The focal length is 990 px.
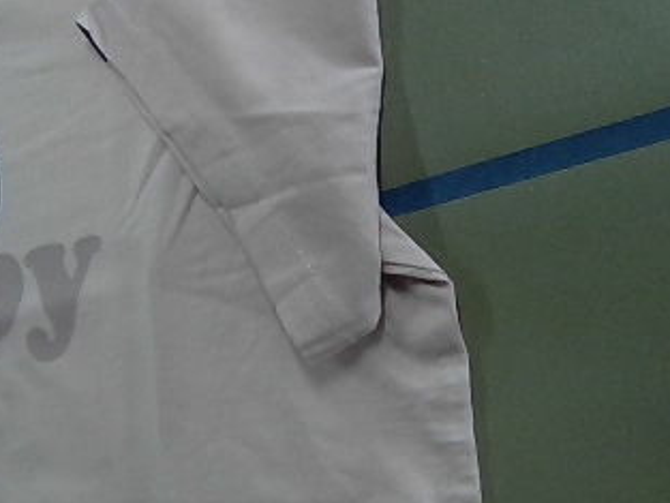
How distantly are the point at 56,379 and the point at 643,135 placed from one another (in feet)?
0.769

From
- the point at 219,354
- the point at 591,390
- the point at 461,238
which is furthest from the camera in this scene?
the point at 219,354

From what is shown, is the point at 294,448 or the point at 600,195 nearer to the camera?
the point at 600,195

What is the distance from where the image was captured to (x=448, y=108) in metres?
0.336

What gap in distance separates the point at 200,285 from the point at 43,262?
0.238ft

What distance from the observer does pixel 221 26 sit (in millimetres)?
366

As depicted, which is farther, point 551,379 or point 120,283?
point 120,283

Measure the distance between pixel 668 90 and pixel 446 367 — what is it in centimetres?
11.3

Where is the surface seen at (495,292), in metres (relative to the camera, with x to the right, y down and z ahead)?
(0.052, 0.013, 0.323)

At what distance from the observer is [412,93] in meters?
0.342

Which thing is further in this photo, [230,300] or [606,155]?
[230,300]

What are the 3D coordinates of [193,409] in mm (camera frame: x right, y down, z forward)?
(-50, 56, 363)

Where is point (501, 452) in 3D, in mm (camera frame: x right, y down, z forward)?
(53, 63, 318)

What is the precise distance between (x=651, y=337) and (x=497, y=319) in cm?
4.8

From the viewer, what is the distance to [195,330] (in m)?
0.366

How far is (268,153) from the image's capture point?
1.146 feet

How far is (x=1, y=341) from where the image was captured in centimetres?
40.0

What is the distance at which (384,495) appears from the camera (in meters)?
0.330

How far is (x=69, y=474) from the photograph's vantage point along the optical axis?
38.1 cm

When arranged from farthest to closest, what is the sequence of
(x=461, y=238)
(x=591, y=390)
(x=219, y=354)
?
(x=219, y=354) > (x=461, y=238) > (x=591, y=390)

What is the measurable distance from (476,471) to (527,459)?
0.017m

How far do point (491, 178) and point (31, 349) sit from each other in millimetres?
193

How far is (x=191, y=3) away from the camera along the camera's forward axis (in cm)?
37.3
